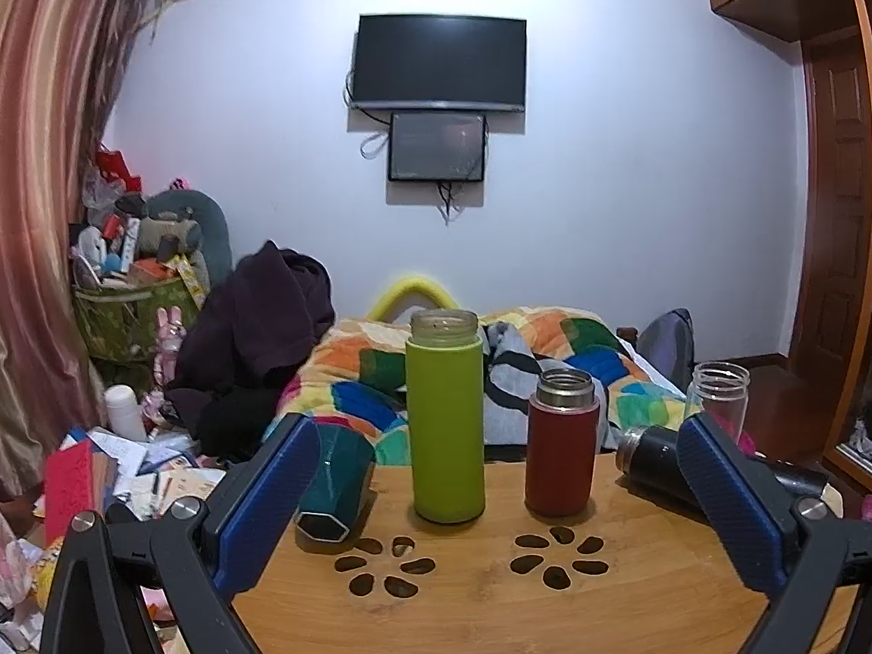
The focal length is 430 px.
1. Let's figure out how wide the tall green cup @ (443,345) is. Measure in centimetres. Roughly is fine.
6 cm.
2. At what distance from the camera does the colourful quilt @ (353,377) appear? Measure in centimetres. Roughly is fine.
84 cm.
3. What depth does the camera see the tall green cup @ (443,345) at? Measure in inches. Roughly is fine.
12 in.
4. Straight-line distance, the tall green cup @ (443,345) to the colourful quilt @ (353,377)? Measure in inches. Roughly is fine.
24 in.
